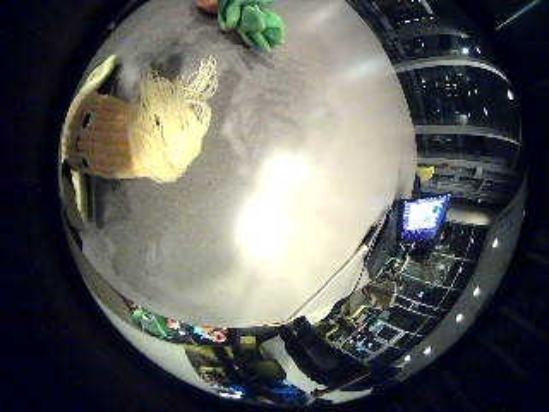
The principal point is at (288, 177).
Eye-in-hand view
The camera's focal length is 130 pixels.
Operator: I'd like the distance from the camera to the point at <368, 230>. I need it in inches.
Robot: 11.2 in
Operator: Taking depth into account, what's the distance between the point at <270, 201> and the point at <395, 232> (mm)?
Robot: 642 mm
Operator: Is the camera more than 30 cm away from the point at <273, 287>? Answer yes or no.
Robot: no
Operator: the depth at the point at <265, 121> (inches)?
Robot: 4.7 in
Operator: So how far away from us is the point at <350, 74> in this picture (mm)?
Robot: 192 mm
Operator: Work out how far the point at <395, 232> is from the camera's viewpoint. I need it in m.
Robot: 0.449 m
